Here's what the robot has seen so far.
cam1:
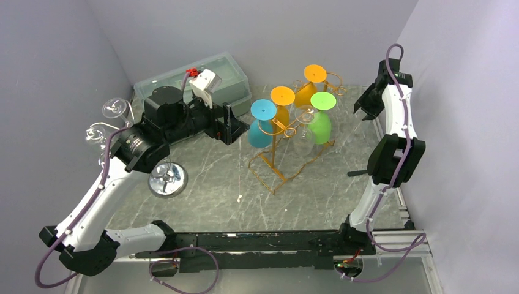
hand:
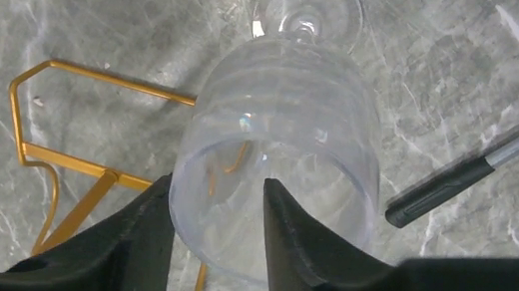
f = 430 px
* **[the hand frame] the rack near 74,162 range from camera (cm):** 31
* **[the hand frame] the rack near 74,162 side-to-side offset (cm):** left by 11
